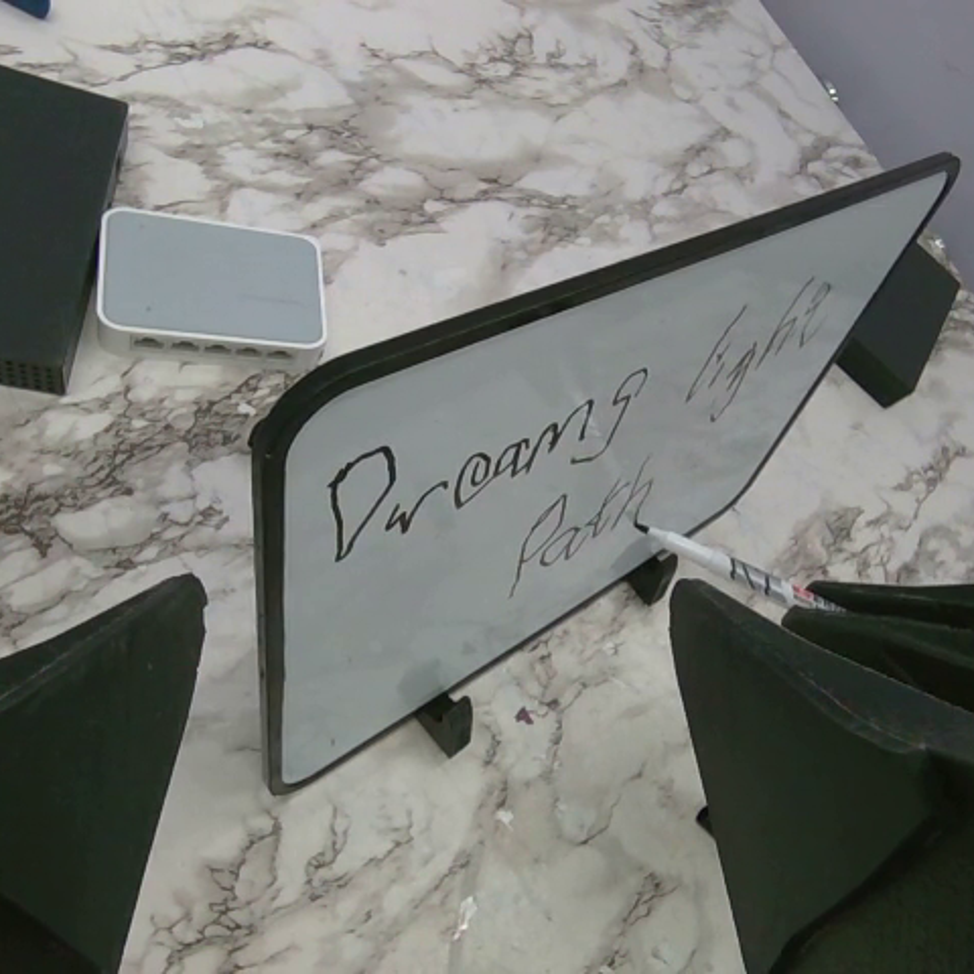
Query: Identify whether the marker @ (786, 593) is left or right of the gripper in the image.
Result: Confirmed: right.
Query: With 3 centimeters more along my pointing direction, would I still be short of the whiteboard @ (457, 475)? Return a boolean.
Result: True
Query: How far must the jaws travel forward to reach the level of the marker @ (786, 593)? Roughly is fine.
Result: About 9 centimeters.
